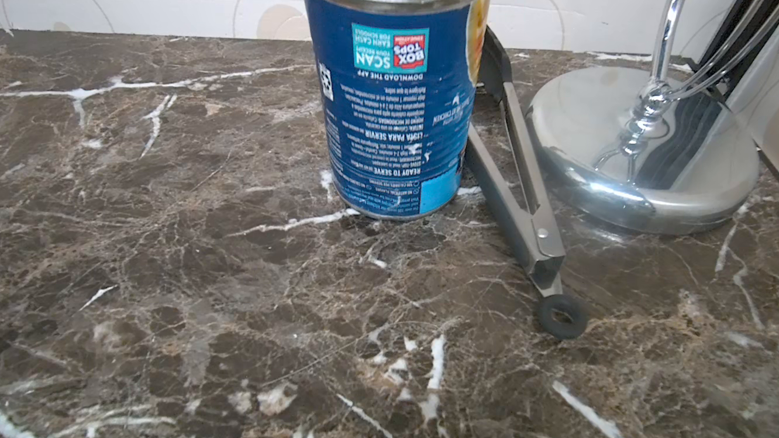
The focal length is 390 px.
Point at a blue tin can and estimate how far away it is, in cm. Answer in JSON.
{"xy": [393, 80], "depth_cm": 16.9}
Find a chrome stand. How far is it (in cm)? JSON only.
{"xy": [692, 171], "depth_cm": 23.7}
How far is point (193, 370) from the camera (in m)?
0.18
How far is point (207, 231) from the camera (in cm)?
22.5
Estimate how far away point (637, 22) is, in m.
0.38
